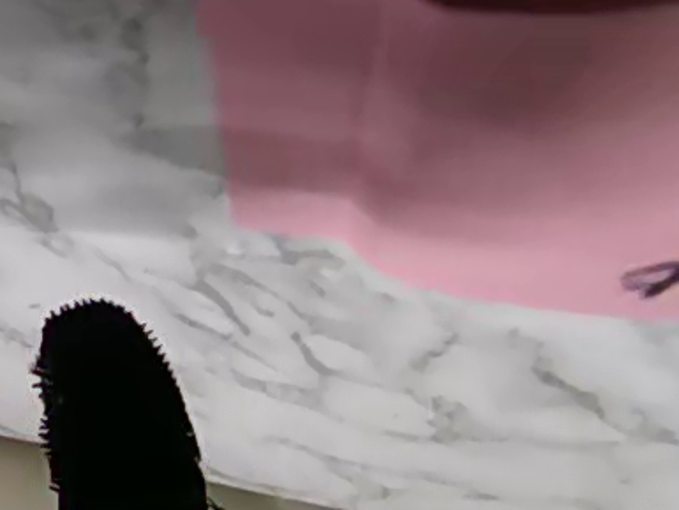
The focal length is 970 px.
closer one (the spot at pixel [311, 475], the spot at pixel [246, 228]) ... The spot at pixel [246, 228]
the spot at pixel [510, 486] camera depth ... 34.3 centimetres
nearer item, the spot at pixel [307, 277] vs the spot at pixel [410, 233] ... The spot at pixel [410, 233]
